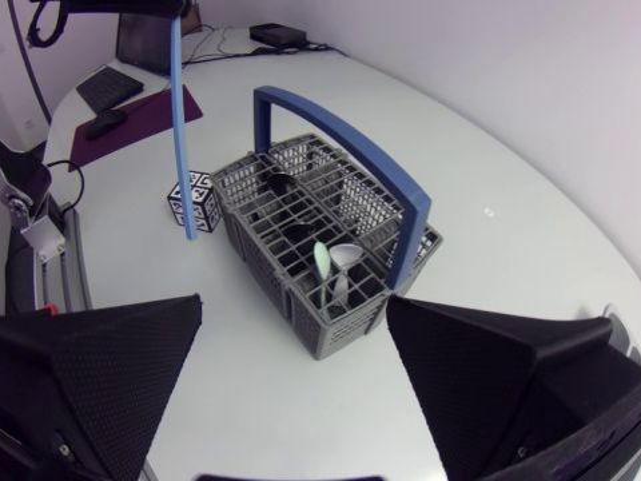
The spot at (369,333) has a depth from the camera of 34.5 centimeters.
The camera's distance to the spot at (501,181) comes out to 53.8 centimeters.
The Euclidean distance from the spot at (369,333) to the spot at (432,143) measures 43.8 centimeters.
Looking through the camera, the spot at (432,143) is about 59.3 centimeters away.
The spot at (238,385) has a depth from the camera of 29.7 centimeters.
A straight line from the spot at (134,197) to the spot at (238,385) would be 37.2 centimeters long.
Between the spot at (480,22) and the spot at (399,90), the one that comes first in depth is the spot at (480,22).
The camera is separated from the spot at (134,197) by 45.9 centimeters.
